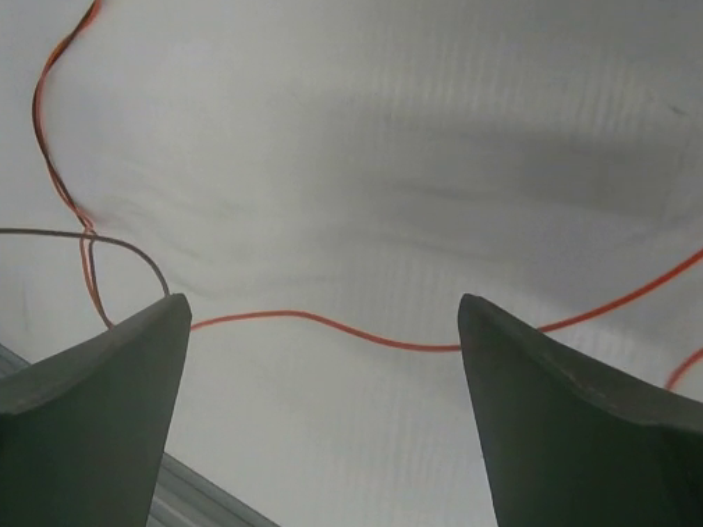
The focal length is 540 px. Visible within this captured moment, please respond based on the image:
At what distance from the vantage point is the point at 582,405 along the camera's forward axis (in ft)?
0.27

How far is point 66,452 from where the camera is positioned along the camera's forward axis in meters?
0.08

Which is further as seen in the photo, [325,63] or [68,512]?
[325,63]

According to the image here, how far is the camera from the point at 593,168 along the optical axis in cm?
16.6

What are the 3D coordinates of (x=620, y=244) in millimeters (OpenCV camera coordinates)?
(81, -6, 168)

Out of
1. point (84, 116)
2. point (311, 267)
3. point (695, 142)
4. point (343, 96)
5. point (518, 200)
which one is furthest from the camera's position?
point (84, 116)

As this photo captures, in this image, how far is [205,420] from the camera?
28.5 cm

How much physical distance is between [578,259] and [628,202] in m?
0.02

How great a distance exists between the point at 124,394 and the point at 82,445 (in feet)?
0.06

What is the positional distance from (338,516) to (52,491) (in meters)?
0.20

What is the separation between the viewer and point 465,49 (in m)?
0.17

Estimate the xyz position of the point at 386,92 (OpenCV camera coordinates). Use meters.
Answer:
(0.012, -0.061, 0.192)

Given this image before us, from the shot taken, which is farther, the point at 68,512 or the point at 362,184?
the point at 362,184

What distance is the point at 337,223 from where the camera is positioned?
21.6 centimetres

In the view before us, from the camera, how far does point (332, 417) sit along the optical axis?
242 millimetres

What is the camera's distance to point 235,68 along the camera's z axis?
222mm

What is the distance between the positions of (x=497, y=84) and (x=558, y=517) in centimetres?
13.0

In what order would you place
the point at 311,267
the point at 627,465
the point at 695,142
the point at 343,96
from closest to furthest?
the point at 627,465, the point at 695,142, the point at 343,96, the point at 311,267

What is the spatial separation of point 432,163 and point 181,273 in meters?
0.14

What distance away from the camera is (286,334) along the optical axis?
243mm

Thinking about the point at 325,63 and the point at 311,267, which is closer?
the point at 325,63

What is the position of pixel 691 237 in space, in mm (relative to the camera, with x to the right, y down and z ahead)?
(97, -8, 158)

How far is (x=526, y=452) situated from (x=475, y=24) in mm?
131
